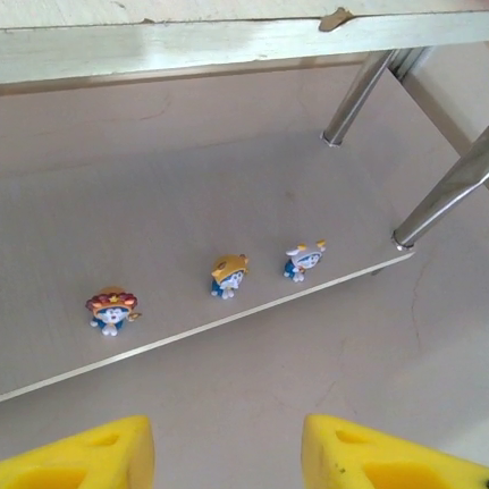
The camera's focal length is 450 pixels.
Input: Cropping away the half of the image with the orange-topped figurine at pixel (112, 305), which half would be kept, left or right?
Output: right
Input: A curtain drawn across the picture starting from the right side would cover which first, the whitish figurine at pixel (232, 267) or the orange-topped figurine at pixel (112, 305)?
Output: the whitish figurine
